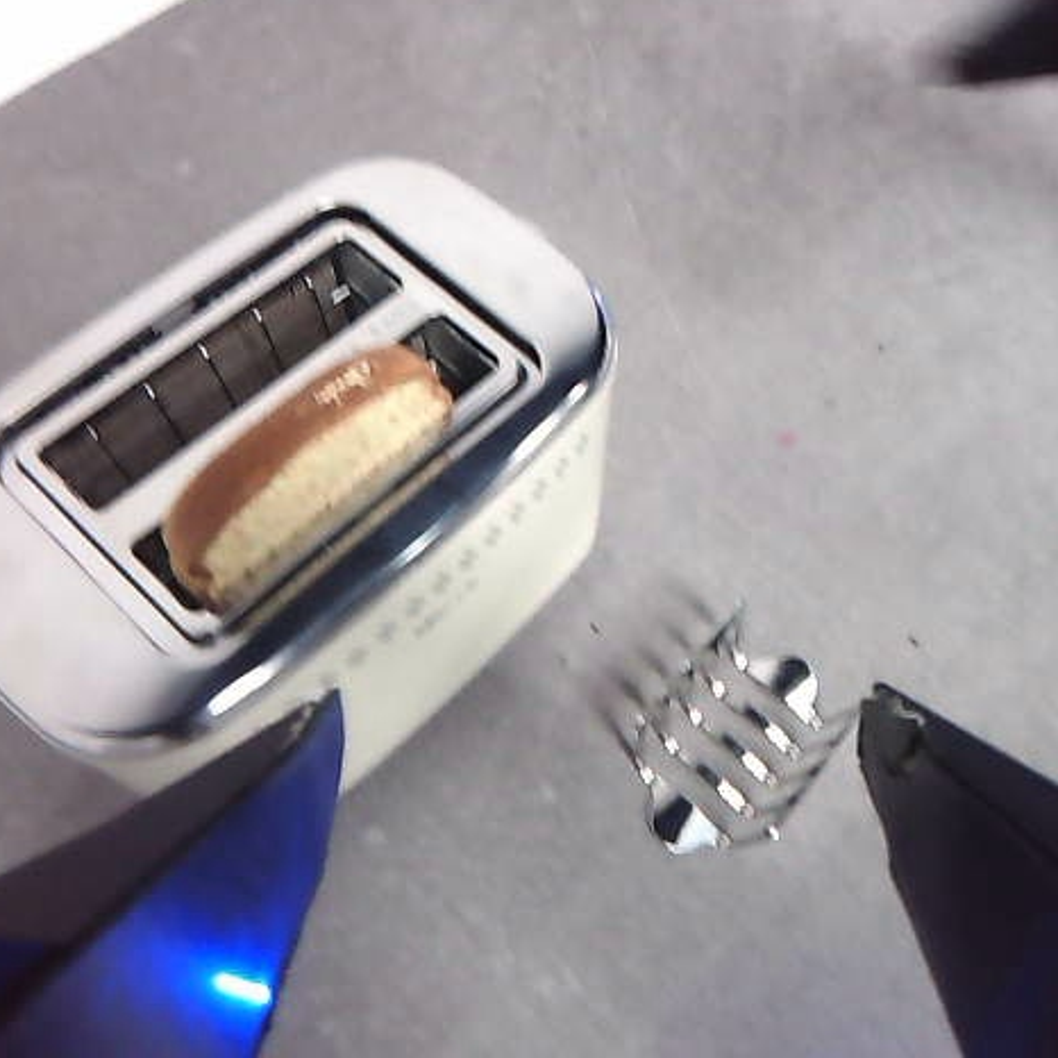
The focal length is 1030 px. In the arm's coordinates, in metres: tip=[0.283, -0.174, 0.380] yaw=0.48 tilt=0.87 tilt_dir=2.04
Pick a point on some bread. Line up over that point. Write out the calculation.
Bread: at (343, 439)
Where the gripper would land: (597, 987)
Gap right in the image ≈ -0.079 m
Gap up in the image ≈ 0.136 m
Image right, in the arm's axes = (cos(yaw), sin(yaw)) = (cos(0.48), sin(0.48)) = (0.887, 0.462)
Image up, in the arm's axes = (-sin(yaw), cos(yaw)) = (-0.462, 0.887)
Move = gap right · image right + gap up · image up = -0.079 · (0.887, 0.462) + 0.136 · (-0.462, 0.887) = (-0.133, 0.084) m
Goal = tip + move = (0.283, -0.174) + (-0.133, 0.084) = (0.150, -0.090) m
Length of the move = √((-0.133)² + 0.084²) = 0.157 m
Already lined up (within 0.02 m)? 0.157 ≥ 0.02, so no
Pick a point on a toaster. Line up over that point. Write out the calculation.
Toaster: at (30, 511)
Where the gripper would land: (597, 987)
Gap right in the image ≈ -0.192 m
Gap up in the image ≈ 0.130 m
Image right, in the arm's axes = (cos(yaw), sin(yaw)) = (cos(0.48), sin(0.48)) = (0.887, 0.462)
Image up, in the arm's axes = (-sin(yaw), cos(yaw)) = (-0.462, 0.887)
Move = gap right · image right + gap up · image up = -0.192 · (0.887, 0.462) + 0.130 · (-0.462, 0.887) = (-0.230, 0.027) m
Goal = tip + move = (0.283, -0.174) + (-0.230, 0.027) = (0.053, -0.147) m
Length of the move = √((-0.230)² + 0.027²) = 0.232 m
Already lined up (within 0.02 m)? 0.232 ≥ 0.02, so no
